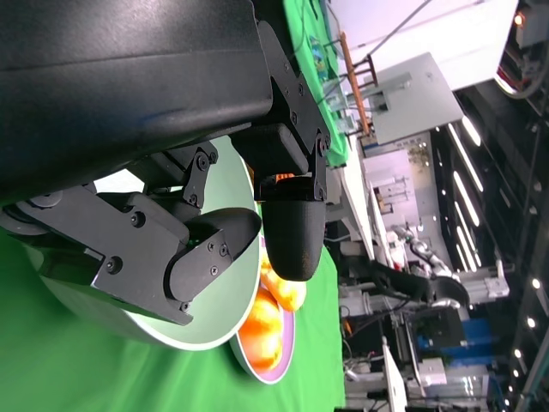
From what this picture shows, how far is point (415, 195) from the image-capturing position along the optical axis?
5603mm

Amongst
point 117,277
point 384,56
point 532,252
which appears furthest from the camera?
point 532,252

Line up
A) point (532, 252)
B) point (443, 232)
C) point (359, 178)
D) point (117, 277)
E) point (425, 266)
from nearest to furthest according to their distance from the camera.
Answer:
point (117, 277)
point (359, 178)
point (425, 266)
point (532, 252)
point (443, 232)

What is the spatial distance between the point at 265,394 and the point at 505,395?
615.6 centimetres

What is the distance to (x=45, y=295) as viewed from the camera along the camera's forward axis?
0.716 ft

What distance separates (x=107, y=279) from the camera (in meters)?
0.079

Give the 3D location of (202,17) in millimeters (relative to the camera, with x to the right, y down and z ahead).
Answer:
(-17, -42, 73)

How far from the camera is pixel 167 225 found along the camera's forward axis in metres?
0.098

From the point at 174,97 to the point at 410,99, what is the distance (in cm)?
165.9

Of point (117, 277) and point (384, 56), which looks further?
point (384, 56)

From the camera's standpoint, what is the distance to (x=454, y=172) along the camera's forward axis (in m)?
5.484

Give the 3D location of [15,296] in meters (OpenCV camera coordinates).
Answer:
(-0.161, 0.054, 0.201)

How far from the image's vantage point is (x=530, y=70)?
4.435 meters

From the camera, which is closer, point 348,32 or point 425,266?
point 348,32

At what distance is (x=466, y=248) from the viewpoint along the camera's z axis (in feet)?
17.632

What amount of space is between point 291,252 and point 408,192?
5765 mm

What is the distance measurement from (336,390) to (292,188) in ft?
2.403

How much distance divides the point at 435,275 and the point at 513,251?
407.0cm

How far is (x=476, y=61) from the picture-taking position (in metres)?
2.268

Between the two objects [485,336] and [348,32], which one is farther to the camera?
[485,336]

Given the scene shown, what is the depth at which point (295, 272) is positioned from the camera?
13.7 centimetres

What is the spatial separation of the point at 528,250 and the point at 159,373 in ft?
19.165

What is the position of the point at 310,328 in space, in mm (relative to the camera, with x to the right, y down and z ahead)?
(60, 241, 669)
